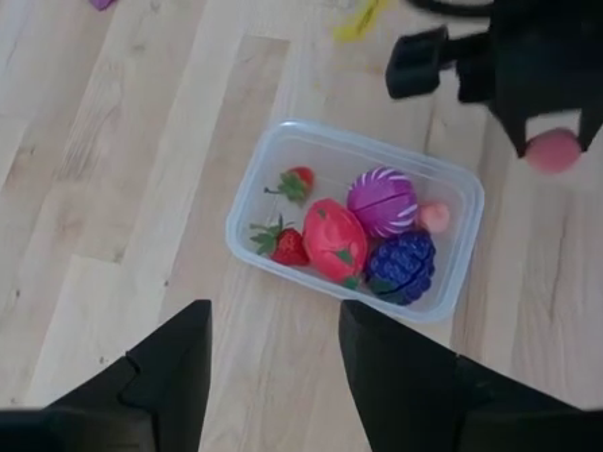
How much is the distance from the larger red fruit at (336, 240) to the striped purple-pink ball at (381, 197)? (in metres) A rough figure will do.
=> 0.05 metres
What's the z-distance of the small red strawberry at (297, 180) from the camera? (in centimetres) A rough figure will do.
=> 37 centimetres
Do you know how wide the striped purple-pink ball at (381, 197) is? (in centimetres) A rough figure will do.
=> 5 centimetres
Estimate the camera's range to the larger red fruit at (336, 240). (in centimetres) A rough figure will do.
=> 32 centimetres
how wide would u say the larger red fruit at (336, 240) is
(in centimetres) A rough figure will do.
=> 5 centimetres
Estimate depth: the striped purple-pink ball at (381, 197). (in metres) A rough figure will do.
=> 0.33 metres
